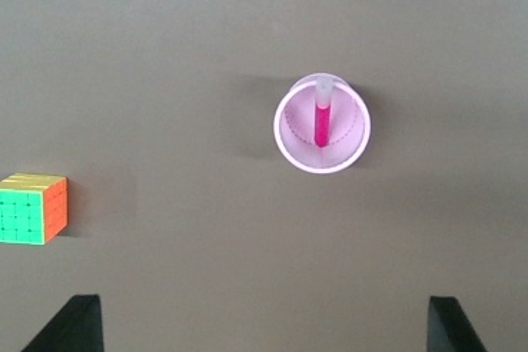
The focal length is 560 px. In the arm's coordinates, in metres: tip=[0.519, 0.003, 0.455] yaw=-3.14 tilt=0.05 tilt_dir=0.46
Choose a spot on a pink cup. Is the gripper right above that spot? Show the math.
Pink cup: at (298, 148)
Going straight down, the gripper lands at: (309, 133)
Offset right in the image ≈ -0.010 m
Offset up in the image ≈ -0.009 m
Image right, in the arm's axes = (cos(yaw), sin(yaw)) = (cos(-3.14), sin(-3.14)) = (-1.000, -0.002)
Image up, in the arm's axes = (-sin(yaw), cos(yaw)) = (0.002, -1.000)
Move = offset right * image right + offset up * image up = -0.010 * (-1.000, -0.002) + (-0.009) * (0.002, -1.000) = (0.010, 0.009) m
Goal = tip + move = (0.519, 0.003) + (0.010, 0.009) = (0.529, 0.012) m
Length of the move = sqrt(0.010^2 + 0.009^2) = 0.013 m
Lined up (within 0.02 m)? 0.013 < 0.02, so yes
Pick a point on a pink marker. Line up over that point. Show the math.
Pink marker: at (322, 86)
Going straight down, the gripper lands at: (309, 133)
Offset right in the image ≈ 0.017 m
Offset up in the image ≈ 0.056 m
Image right, in the arm's axes = (cos(yaw), sin(yaw)) = (cos(-3.14), sin(-3.14)) = (-1.000, -0.002)
Image up, in the arm's axes = (-sin(yaw), cos(yaw)) = (0.002, -1.000)
Move = offset right * image right + offset up * image up = 0.017 * (-1.000, -0.002) + 0.056 * (0.002, -1.000) = (-0.017, -0.056) m
Goal = tip + move = (0.519, 0.003) + (-0.017, -0.056) = (0.502, -0.053) m
Length of the move = sqrt((-0.017)^2 + (-0.056)^2) = 0.059 m
Lined up before the move (within 0.02 m)? 0.059 >= 0.02, so no
